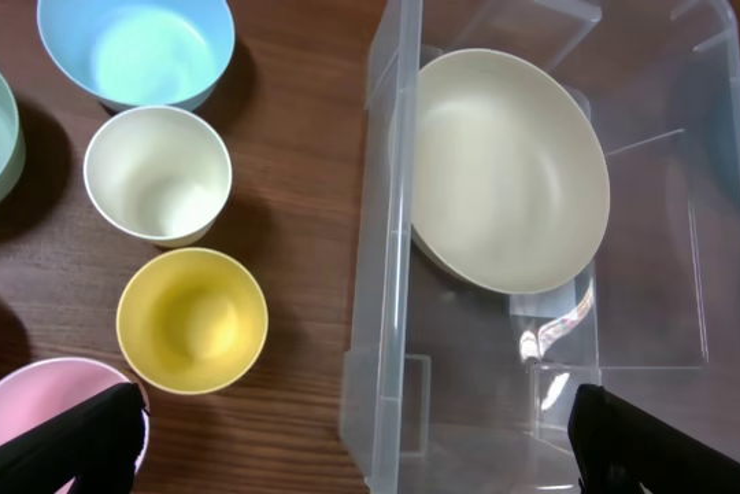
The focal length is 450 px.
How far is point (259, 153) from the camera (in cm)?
34.8
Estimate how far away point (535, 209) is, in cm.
40.0
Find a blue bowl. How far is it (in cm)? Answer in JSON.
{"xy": [144, 50], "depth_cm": 33.5}
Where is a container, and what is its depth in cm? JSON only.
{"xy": [470, 358], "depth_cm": 36.8}
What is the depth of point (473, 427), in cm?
35.7
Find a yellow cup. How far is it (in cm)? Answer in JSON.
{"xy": [192, 309], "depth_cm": 30.9}
